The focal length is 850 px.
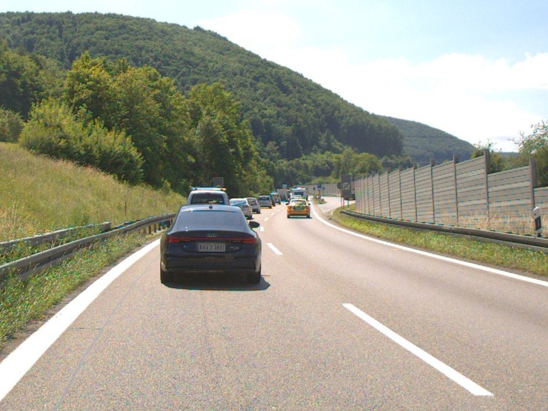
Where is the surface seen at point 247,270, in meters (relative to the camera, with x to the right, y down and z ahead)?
(-0.46, 1.08, 14.72)

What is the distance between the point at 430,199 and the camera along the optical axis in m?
38.4

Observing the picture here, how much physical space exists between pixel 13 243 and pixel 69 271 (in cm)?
200

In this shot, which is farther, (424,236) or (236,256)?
(424,236)

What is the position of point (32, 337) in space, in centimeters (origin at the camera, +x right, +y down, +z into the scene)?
(-262, 138, 907)

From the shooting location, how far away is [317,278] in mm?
16993

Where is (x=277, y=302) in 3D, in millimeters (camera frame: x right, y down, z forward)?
(42, 1391, 12755)

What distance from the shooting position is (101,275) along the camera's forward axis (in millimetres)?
16796

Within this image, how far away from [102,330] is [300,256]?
14177mm

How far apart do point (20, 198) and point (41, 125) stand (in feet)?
131

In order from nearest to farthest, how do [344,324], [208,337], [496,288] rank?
1. [208,337]
2. [344,324]
3. [496,288]

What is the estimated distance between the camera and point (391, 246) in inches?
1112

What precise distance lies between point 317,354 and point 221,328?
76.9 inches

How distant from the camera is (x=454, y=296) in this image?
14.1 meters

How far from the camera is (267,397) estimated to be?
262 inches

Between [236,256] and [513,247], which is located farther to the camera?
[513,247]

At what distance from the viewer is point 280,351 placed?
870 cm

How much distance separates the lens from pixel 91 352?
833 cm

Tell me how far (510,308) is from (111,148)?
67.6 metres

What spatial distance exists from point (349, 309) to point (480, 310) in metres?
1.91

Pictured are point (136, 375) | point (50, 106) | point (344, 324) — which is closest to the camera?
point (136, 375)

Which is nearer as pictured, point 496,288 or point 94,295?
point 94,295

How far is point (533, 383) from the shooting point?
24.7 feet
